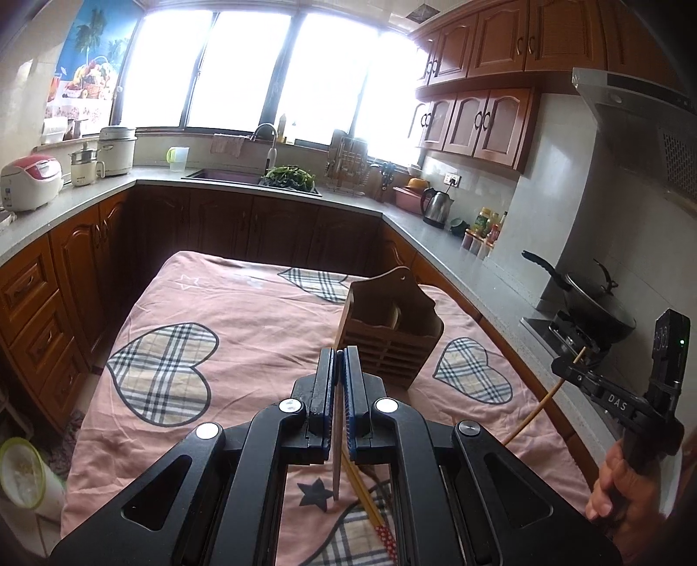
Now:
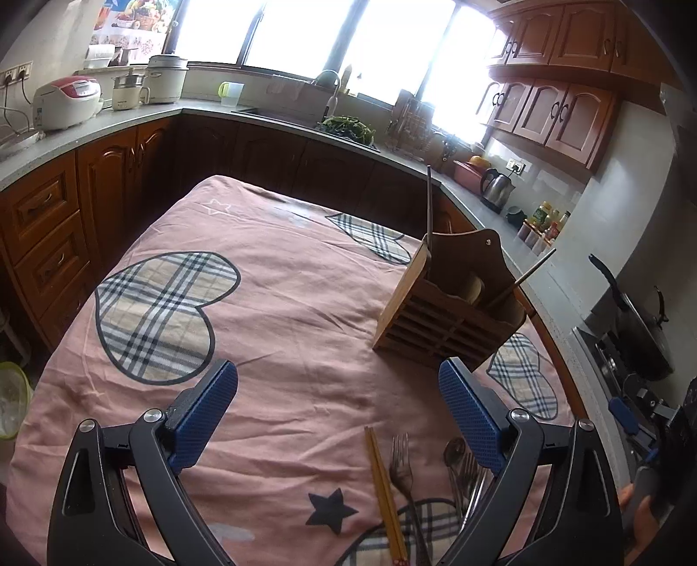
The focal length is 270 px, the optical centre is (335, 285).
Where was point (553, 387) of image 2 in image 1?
[505, 375]
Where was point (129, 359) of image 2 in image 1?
[150, 412]
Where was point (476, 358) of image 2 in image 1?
[413, 368]
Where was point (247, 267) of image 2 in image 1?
[222, 330]
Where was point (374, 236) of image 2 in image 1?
[321, 283]
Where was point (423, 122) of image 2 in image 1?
[358, 158]
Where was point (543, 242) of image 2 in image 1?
[486, 246]
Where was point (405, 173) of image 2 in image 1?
[347, 211]
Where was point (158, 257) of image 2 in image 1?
[152, 332]
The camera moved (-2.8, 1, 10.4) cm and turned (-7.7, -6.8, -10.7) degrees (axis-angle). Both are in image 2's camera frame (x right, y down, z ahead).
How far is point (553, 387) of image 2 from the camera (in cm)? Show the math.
Same point in image 1: (505, 375)
Lens distortion: too large to triangulate
Depth by eye ≈ 37.3 cm
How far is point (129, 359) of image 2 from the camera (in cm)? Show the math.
Same point in image 1: (150, 412)
Lens distortion: too large to triangulate
Depth by eye ≈ 19.6 cm
